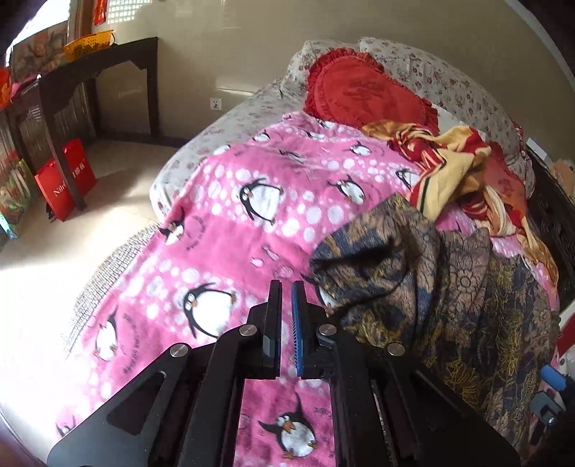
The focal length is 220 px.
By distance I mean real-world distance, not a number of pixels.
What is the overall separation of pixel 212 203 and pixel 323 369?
0.235 metres

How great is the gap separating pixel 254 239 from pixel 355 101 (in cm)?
55.9

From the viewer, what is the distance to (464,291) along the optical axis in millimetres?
193

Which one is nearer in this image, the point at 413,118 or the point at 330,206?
the point at 330,206

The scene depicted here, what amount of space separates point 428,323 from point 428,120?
2.141 ft

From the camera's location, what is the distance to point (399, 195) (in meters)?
0.229

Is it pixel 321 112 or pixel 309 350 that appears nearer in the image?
pixel 309 350

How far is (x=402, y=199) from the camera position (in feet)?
0.740

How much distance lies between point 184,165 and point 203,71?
107.4 cm

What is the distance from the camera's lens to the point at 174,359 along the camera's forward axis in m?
0.060

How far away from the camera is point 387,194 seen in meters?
0.268

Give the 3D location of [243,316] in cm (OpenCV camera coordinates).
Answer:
(-3.3, 6.5, 16.7)

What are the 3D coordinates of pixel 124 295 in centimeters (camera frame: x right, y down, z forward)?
(-15.9, 6.1, 17.3)

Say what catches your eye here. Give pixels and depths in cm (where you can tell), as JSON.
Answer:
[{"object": "dark side table", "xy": [93, 72]}, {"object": "orange basket", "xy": [88, 43]}, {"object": "sleeve", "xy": [374, 262], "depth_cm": 20.7}]

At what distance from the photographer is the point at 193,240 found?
22.7 cm

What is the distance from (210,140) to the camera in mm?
424

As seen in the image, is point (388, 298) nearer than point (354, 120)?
Yes

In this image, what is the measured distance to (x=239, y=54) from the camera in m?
0.883
